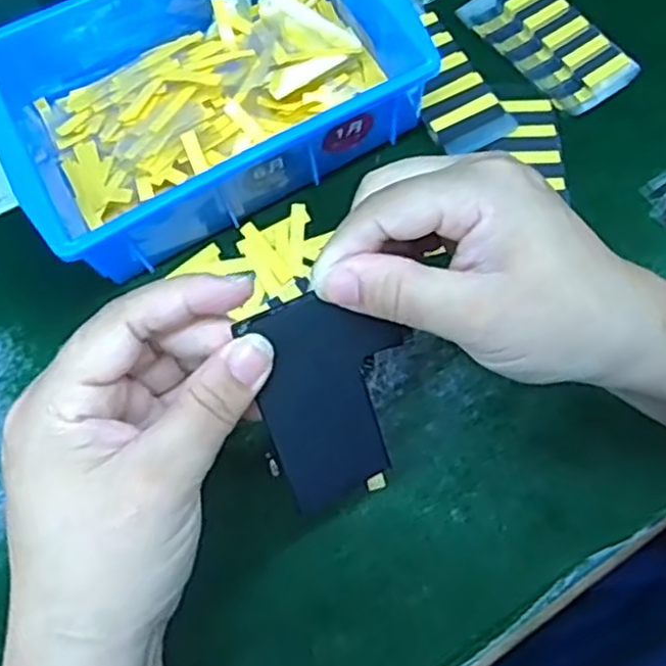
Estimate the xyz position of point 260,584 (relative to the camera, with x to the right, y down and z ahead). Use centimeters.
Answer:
(-2.9, 10.1, 32.7)

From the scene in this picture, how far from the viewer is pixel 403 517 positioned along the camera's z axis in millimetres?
329

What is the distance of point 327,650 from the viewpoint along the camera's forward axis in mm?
319

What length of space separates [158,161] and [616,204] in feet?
0.782

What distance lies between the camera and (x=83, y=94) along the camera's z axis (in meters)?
0.382

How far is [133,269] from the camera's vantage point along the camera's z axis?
0.358 m

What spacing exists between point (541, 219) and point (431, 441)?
0.151 m

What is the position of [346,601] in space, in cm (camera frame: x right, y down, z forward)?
(0.7, 10.7, 32.2)

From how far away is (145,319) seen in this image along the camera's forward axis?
8.99 inches

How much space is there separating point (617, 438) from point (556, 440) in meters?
0.027

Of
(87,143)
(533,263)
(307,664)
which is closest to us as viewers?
(533,263)

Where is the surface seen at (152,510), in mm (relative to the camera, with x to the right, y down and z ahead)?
(-50, 47, 217)

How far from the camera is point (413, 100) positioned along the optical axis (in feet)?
1.199

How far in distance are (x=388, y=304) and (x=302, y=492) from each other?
0.076 meters

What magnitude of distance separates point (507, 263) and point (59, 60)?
296 millimetres

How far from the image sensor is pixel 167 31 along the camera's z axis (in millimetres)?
391

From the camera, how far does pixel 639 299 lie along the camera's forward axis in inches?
8.74

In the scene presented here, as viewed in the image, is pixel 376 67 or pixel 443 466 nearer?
pixel 443 466

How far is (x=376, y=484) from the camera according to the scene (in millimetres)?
334

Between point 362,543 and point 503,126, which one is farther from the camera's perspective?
point 503,126

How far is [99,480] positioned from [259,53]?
250 mm

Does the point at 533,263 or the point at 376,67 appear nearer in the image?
the point at 533,263

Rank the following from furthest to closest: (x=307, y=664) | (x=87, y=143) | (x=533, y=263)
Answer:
(x=87, y=143)
(x=307, y=664)
(x=533, y=263)
